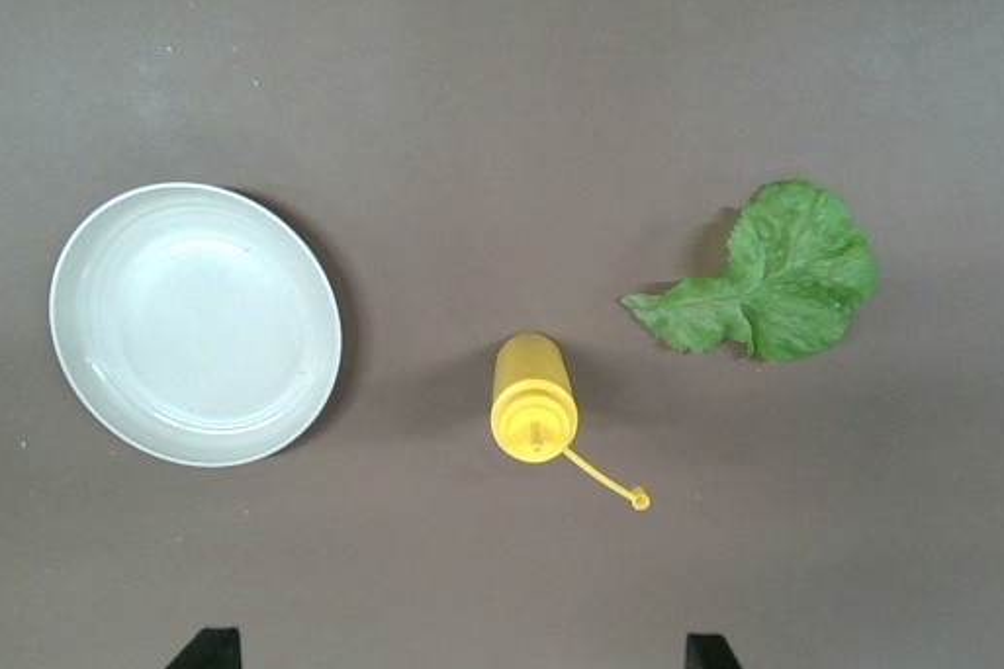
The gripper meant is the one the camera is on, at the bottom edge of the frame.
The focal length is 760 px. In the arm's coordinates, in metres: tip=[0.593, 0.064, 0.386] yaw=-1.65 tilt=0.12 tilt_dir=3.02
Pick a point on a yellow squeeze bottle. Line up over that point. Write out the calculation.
Yellow squeeze bottle: pixel (535, 419)
Spot straight below the gripper: (501, 332)
Gap right in the picture: about 0.020 m
Gap up in the picture: about -0.019 m
Picture right, in the arm's axes = (cos(yaw), sin(yaw)) = (cos(-1.65), sin(-1.65)) = (-0.079, -0.997)
Picture up, in the arm's axes = (-sin(yaw), cos(yaw)) = (0.997, -0.079)
Move = gap right * picture right + gap up * picture up = 0.020 * (-0.079, -0.997) + (-0.019) * (0.997, -0.079) = (-0.021, -0.018) m
Target = tip + move = (0.593, 0.064) + (-0.021, -0.018) = (0.572, 0.046) m
Distance to move = sqrt((-0.021)^2 + (-0.018)^2) = 0.028 m
Lined up to begin with (within 0.02 m)? 0.028 >= 0.02, so no
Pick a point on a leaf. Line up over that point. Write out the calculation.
Leaf: pixel (799, 274)
Spot straight below the gripper: (501, 332)
Gap right in the picture: about 0.205 m
Gap up in the picture: about 0.041 m
Picture right, in the arm's axes = (cos(yaw), sin(yaw)) = (cos(-1.65), sin(-1.65)) = (-0.079, -0.997)
Picture up, in the arm's axes = (-sin(yaw), cos(yaw)) = (0.997, -0.079)
Move = gap right * picture right + gap up * picture up = 0.205 * (-0.079, -0.997) + 0.041 * (0.997, -0.079) = (0.025, -0.208) m
Target = tip + move = (0.593, 0.064) + (0.025, -0.208) = (0.618, -0.144) m
Distance to move = sqrt(0.025^2 + (-0.208)^2) = 0.209 m
Lined up to begin with (within 0.02 m)? 0.209 >= 0.02, so no
